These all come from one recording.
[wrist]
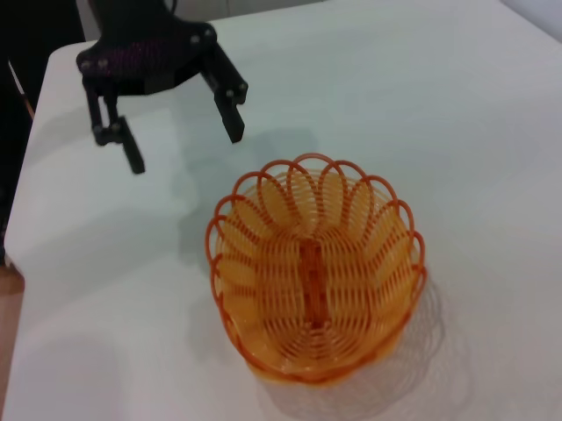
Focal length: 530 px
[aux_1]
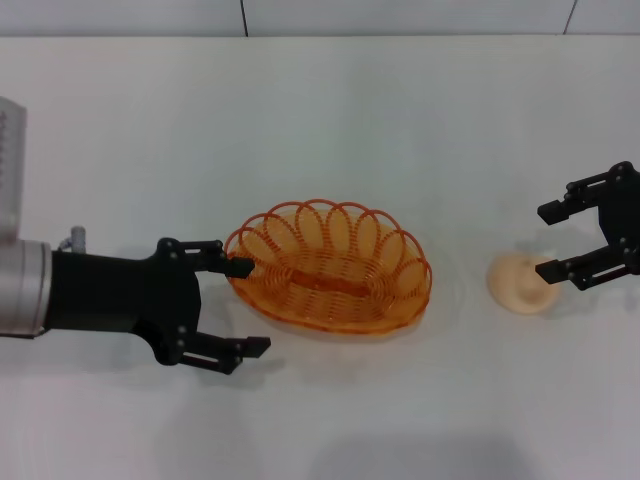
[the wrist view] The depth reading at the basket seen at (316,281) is 0.358 m.
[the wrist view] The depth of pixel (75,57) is 0.686 m.
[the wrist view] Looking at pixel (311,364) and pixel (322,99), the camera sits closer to pixel (311,364).
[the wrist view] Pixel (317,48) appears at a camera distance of 0.665 m.
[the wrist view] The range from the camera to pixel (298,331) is 0.330 m.
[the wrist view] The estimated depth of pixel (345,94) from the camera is 0.580 m.
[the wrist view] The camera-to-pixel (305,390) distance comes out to 0.323 m.
